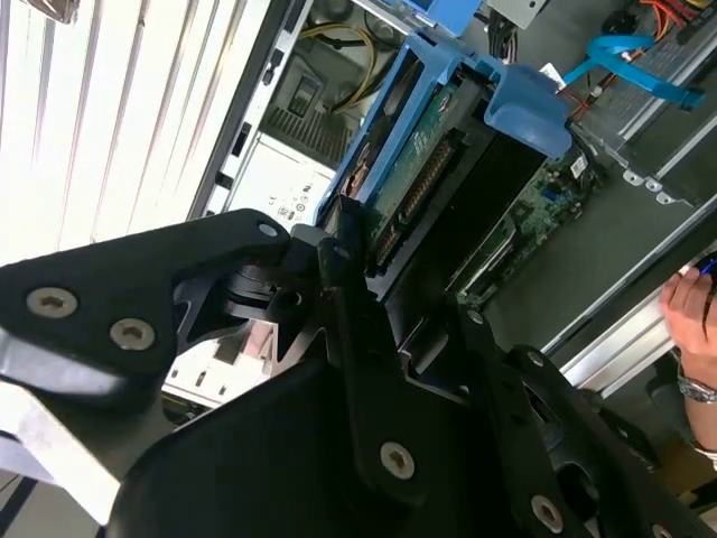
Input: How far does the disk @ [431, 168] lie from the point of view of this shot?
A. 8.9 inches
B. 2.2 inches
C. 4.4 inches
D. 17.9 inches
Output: C
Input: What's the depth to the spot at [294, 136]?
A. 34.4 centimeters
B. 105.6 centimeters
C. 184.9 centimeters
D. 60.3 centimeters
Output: A
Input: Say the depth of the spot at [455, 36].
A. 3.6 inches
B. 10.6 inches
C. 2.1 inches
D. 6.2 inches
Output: B
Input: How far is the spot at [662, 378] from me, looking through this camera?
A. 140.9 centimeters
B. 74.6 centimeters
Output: B
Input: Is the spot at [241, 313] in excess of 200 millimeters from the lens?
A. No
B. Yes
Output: A
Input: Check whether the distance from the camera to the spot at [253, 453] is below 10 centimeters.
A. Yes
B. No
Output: A
